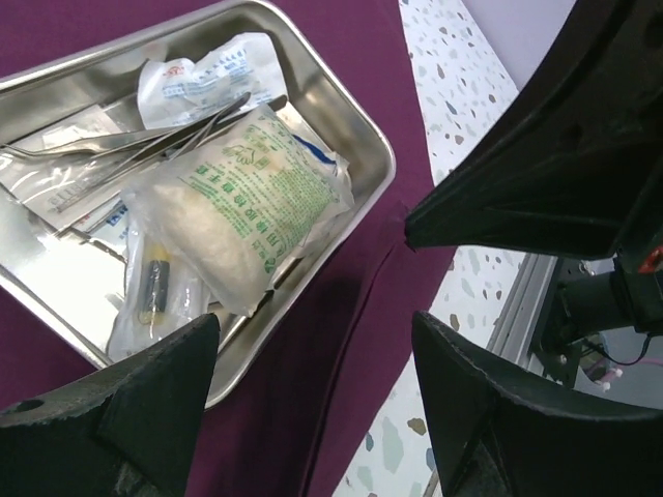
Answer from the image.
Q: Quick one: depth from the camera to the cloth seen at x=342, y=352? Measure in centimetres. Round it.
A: 27 centimetres
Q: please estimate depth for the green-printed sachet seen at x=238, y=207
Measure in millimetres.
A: 212 millimetres
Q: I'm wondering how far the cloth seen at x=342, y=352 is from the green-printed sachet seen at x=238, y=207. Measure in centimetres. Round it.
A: 12 centimetres
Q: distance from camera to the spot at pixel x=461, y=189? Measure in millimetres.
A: 155 millimetres
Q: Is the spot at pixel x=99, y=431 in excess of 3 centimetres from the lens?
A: yes
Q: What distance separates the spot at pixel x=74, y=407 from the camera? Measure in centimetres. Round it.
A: 7 centimetres
